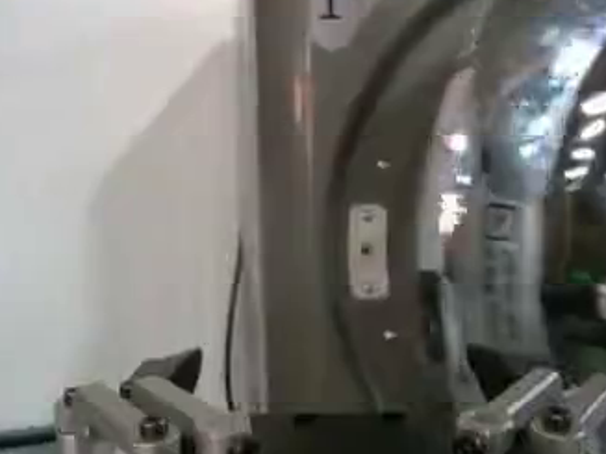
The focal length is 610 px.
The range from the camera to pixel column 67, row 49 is 1.2 m.
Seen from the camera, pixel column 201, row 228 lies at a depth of 1.2 m.
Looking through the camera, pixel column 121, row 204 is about 1.2 m away.
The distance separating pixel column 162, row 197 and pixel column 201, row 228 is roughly 0.1 m.
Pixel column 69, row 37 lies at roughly 1.2 m from the camera.
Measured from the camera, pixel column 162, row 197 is 1.2 m away.
